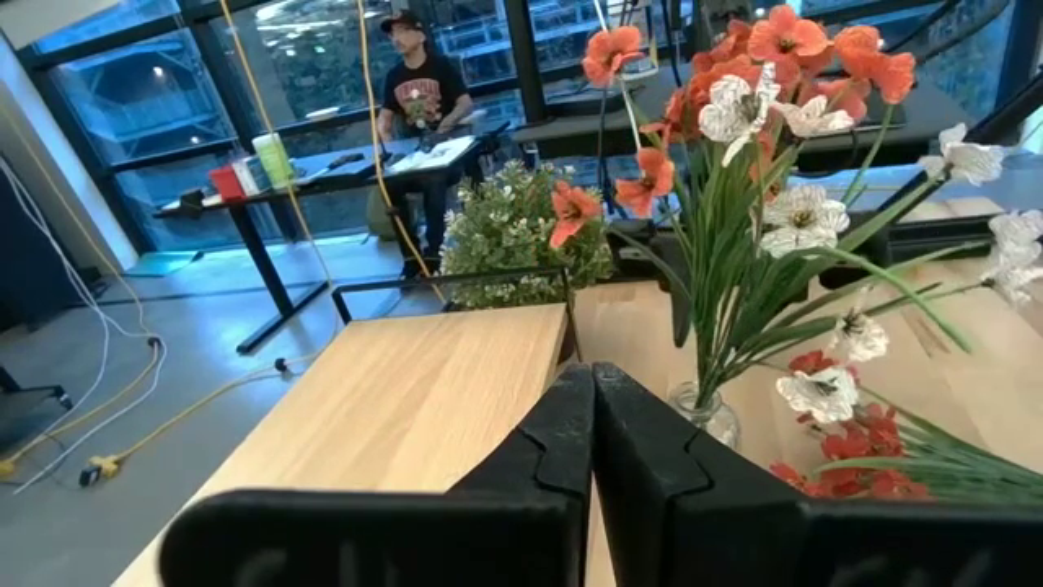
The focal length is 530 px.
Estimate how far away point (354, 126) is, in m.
3.797
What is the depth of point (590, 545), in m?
0.397
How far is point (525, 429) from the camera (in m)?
0.075
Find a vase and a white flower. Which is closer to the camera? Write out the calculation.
Vase: pixel (719, 418), depth: about 37.0 cm
White flower: pixel (809, 217), depth: about 24.3 cm
Comparison: 24.3 < 37.0
Closer to the camera: white flower
